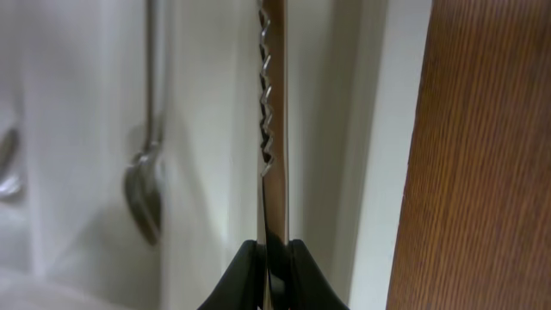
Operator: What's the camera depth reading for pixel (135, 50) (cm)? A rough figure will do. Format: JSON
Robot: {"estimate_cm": 19}
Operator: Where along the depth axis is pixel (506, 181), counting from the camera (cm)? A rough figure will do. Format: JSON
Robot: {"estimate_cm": 14}
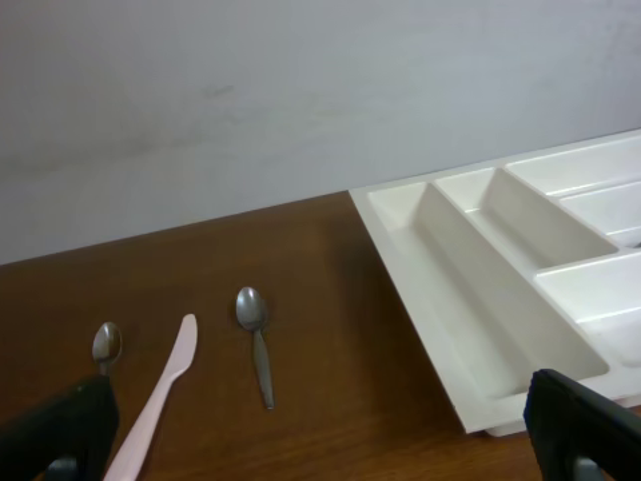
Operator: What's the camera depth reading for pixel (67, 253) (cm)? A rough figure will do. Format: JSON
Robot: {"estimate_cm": 61}
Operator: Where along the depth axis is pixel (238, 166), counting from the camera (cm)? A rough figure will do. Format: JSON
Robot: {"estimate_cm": 60}
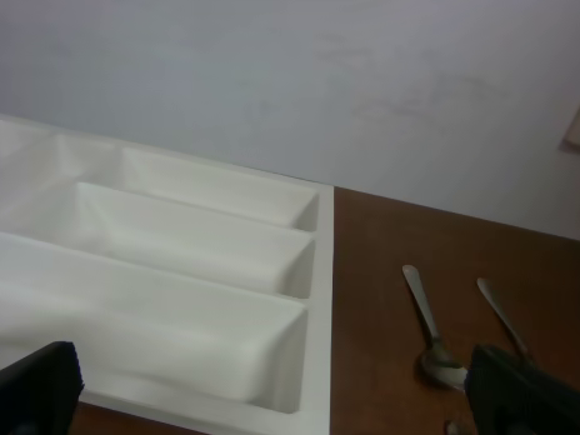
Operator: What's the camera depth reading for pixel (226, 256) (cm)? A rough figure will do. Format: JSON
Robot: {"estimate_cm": 40}
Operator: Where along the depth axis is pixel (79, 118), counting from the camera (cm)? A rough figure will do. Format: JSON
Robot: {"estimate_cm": 62}
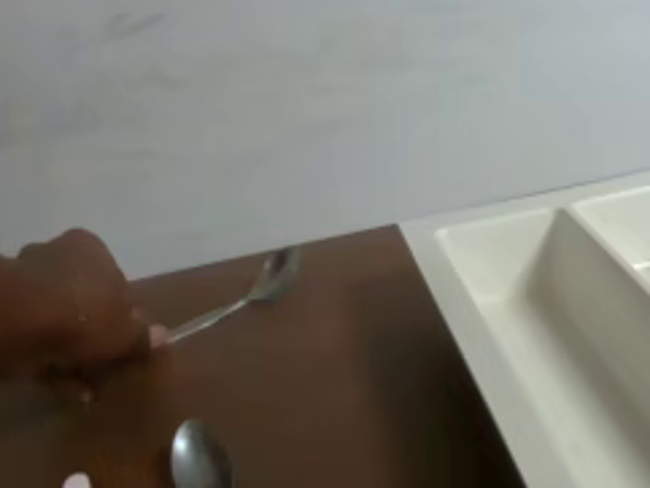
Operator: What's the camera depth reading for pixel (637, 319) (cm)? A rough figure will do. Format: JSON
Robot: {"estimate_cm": 41}
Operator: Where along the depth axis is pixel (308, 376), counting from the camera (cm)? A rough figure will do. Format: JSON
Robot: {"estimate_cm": 46}
